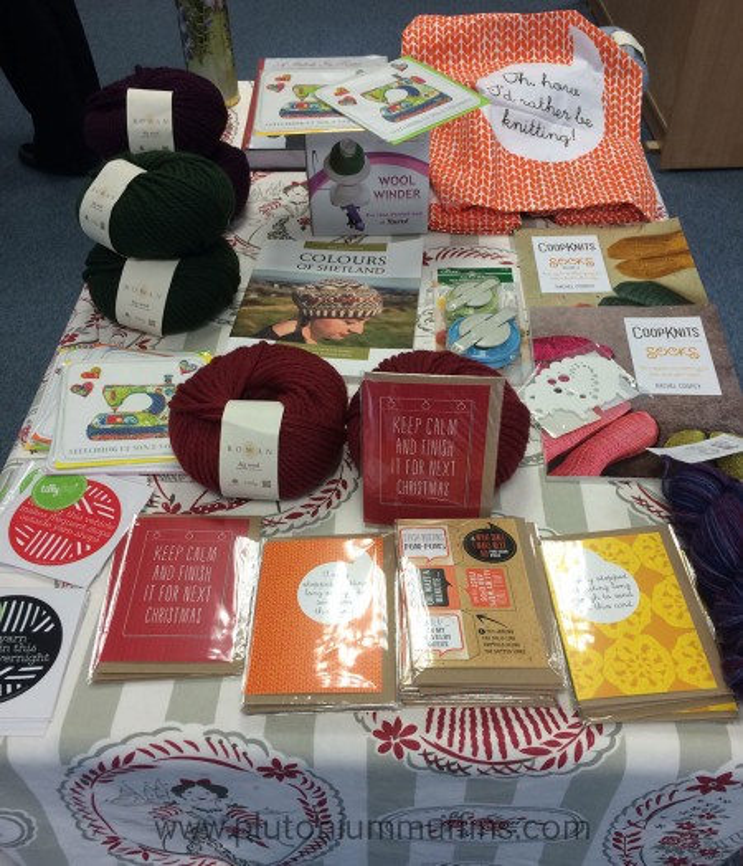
Seen from the camera, of the burgundy yarn ball at (x=454, y=367) and the knitted orange bag the further one is the knitted orange bag.
Relative to the camera, the sewing machine illustration card at (x=400, y=99) sits at a depth of 51.9 in.
The orange greeting card at (x=322, y=625) has a width of 4.6 in.
The z-distance from the camera to the book cover at (x=336, y=299) is 51.3 in.
